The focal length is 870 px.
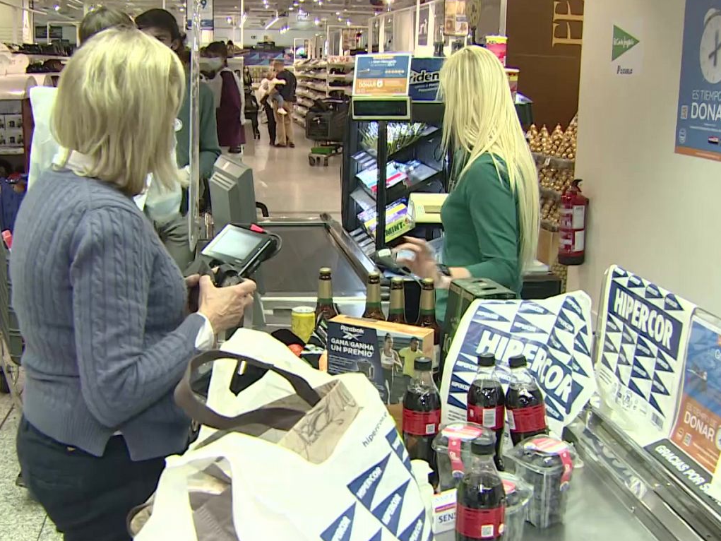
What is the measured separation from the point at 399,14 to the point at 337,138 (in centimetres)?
312

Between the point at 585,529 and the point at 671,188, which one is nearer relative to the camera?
the point at 585,529

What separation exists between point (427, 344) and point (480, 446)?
45cm

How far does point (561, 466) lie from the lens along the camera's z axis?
5.14 feet

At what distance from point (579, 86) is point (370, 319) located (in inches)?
206

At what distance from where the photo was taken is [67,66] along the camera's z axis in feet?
5.04

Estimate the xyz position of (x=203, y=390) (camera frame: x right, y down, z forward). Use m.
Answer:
(-0.29, 0.22, 1.61)

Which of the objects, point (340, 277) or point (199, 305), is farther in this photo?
point (340, 277)

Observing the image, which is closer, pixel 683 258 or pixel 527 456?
pixel 527 456

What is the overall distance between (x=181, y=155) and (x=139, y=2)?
29408 millimetres

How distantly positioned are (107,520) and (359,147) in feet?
15.2

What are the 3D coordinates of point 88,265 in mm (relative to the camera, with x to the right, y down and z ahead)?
(-449, -7, 1418)

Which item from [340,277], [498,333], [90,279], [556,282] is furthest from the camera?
[556,282]

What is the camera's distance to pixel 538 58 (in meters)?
7.52

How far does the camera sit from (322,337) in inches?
83.0

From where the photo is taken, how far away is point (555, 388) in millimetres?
1803

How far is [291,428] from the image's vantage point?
1.21 m

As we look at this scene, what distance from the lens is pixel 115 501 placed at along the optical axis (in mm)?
1641

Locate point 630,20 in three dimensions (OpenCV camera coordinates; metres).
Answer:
(1.60, -1.49, 5.26)

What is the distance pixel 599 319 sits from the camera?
6.87ft

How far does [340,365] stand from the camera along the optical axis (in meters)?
1.85

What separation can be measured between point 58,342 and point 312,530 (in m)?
0.71

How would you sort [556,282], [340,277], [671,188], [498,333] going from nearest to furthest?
[498,333] < [340,277] < [556,282] < [671,188]
